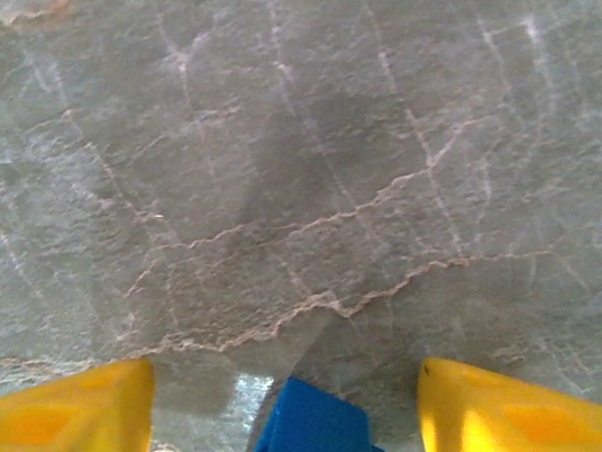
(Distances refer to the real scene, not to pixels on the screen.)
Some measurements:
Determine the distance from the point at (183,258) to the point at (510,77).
I get 7.5 cm.
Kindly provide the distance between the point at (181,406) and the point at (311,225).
It comes to 5.2 cm.
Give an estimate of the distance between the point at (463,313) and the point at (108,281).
I'd say 7.7 cm.
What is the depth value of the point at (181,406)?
About 10.1 cm from the camera.
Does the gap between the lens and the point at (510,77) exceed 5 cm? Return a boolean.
true
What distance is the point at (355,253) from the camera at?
About 9.1 cm.
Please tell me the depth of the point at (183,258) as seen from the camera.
Approximately 9.5 cm.
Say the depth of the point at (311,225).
9.1 cm, roughly.
